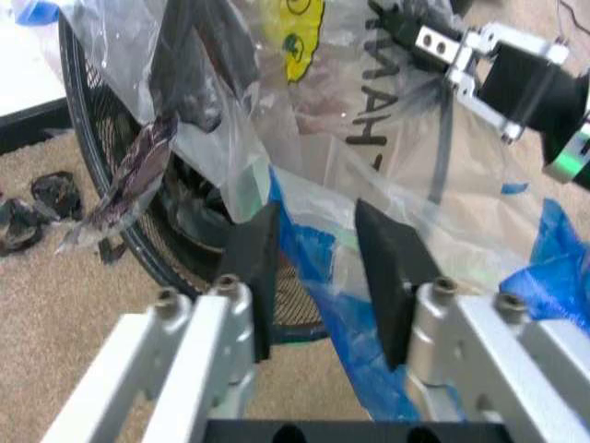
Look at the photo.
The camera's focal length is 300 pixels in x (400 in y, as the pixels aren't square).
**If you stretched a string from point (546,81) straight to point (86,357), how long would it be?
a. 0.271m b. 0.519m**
b

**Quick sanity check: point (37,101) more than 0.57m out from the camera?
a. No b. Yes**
a

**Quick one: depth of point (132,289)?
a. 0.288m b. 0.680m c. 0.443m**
c

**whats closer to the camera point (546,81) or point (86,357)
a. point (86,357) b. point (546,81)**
b

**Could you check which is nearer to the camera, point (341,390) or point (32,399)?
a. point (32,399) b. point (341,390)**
a

